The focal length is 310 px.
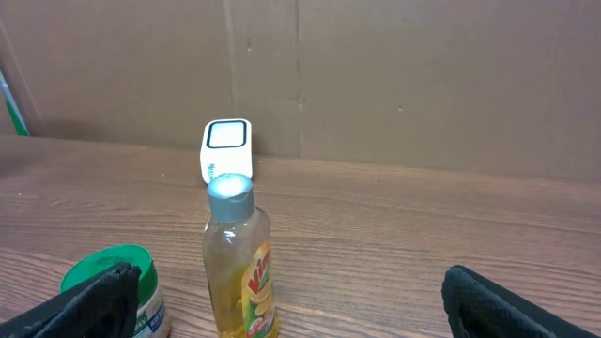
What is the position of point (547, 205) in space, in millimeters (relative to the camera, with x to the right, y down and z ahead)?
(390, 59, 472)

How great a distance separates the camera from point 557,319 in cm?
6.3

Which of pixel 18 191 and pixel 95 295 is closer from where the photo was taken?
pixel 95 295

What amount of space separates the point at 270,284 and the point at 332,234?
18.3 cm

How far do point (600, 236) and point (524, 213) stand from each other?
8.3cm

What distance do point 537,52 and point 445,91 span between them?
5.48 inches

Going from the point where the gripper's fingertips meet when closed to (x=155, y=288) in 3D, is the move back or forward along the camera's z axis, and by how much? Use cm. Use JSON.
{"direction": "forward", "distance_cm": 16.2}

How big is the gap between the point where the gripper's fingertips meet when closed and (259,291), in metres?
0.152

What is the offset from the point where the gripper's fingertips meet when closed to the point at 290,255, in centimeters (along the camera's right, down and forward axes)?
(-0.9, 7.5, 28.6)

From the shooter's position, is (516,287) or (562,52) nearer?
(516,287)

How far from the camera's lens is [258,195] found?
1.698ft

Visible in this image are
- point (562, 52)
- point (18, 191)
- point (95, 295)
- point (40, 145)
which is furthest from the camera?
point (40, 145)

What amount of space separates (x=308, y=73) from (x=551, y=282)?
1.557 feet

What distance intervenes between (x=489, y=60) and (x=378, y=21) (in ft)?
0.632

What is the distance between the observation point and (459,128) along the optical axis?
1.812ft

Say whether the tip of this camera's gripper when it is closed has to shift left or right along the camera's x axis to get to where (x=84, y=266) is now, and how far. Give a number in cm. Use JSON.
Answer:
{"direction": "left", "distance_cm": 17.6}

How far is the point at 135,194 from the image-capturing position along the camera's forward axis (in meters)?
0.526

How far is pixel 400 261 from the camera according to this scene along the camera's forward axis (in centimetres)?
36.6

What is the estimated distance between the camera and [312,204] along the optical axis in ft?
1.604

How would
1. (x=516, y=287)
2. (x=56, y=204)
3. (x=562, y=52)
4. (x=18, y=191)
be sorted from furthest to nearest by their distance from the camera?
(x=18, y=191), (x=56, y=204), (x=562, y=52), (x=516, y=287)

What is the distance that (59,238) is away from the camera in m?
0.418

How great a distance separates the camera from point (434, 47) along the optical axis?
509mm

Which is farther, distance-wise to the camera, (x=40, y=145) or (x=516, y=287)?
(x=40, y=145)

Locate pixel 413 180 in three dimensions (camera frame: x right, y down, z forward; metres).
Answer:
(0.210, 0.024, 0.553)

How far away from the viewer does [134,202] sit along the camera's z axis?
0.506m

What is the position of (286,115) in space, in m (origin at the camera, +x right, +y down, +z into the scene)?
(-0.023, -0.109, 0.632)

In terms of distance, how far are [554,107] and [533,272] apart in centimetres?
31.0
